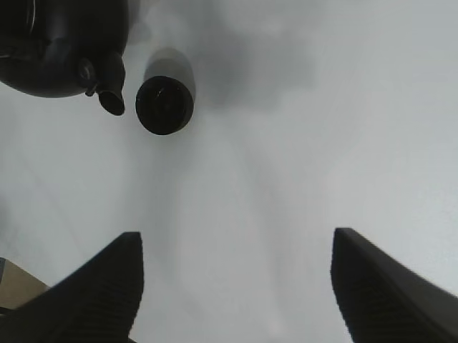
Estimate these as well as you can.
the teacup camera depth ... 324 millimeters
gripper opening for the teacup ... 49 millimeters
